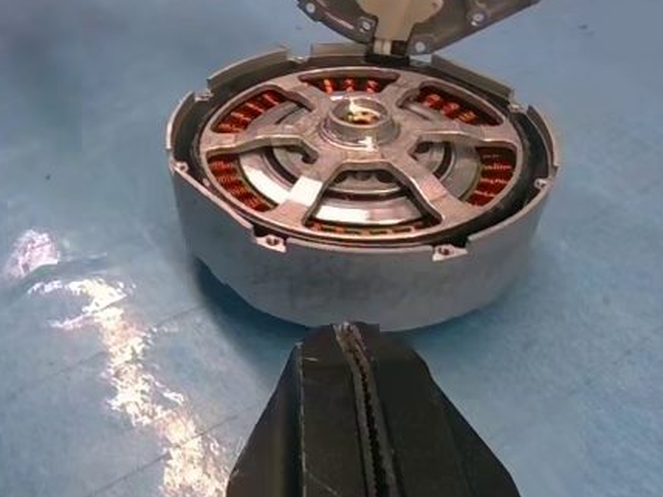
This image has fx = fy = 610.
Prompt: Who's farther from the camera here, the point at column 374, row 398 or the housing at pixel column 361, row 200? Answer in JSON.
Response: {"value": "housing at pixel column 361, row 200"}

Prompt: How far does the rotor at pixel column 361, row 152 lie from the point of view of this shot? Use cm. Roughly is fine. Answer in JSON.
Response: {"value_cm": 15}

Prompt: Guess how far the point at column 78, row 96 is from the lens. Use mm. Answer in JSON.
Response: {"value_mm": 233}

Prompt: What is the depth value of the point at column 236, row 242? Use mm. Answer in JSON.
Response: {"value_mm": 135}

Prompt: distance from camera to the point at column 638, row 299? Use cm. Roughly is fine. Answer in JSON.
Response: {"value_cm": 17}

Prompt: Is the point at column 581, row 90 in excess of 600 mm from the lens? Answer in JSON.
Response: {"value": false}

